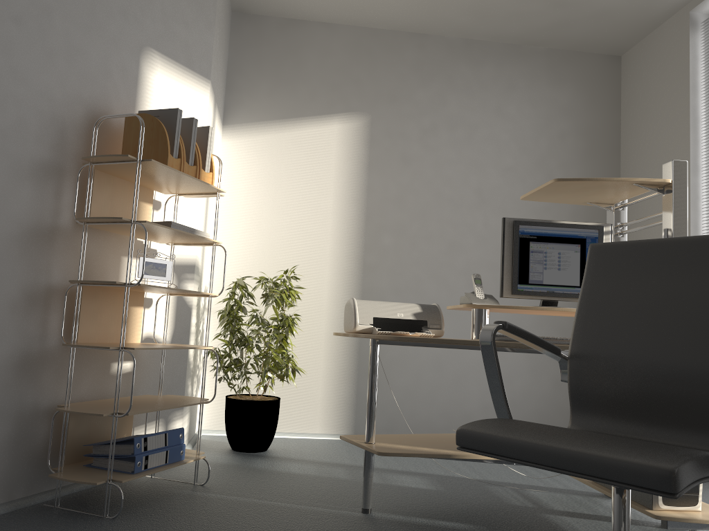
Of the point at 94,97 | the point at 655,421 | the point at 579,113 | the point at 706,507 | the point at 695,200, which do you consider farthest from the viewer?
the point at 579,113

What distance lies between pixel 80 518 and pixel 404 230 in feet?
9.28

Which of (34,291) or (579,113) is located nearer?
(34,291)

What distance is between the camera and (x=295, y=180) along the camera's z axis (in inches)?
172

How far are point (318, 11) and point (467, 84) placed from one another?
1.22 metres

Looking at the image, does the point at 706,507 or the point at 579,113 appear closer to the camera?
the point at 706,507

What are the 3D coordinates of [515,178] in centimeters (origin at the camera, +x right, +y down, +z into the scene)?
(120, -65, 458)

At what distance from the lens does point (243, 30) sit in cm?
443

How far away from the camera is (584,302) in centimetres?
179

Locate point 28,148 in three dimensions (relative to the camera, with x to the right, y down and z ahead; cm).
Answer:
(-127, -46, 239)

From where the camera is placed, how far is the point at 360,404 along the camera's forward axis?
4.27m

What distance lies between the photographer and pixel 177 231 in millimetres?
2597

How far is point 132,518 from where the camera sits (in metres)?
2.30

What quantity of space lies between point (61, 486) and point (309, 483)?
109 centimetres

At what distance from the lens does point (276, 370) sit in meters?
3.50

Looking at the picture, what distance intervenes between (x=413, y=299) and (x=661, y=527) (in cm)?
221

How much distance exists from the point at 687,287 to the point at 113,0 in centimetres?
264

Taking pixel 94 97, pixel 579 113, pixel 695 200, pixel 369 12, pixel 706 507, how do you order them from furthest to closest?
pixel 579 113, pixel 369 12, pixel 695 200, pixel 94 97, pixel 706 507

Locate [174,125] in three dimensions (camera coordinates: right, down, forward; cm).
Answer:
(-79, -61, 269)

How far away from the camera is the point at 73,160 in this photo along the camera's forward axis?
2.60 metres

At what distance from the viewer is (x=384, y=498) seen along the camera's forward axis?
2.77 meters

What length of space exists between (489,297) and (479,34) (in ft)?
8.43

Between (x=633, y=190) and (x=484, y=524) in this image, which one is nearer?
(x=484, y=524)
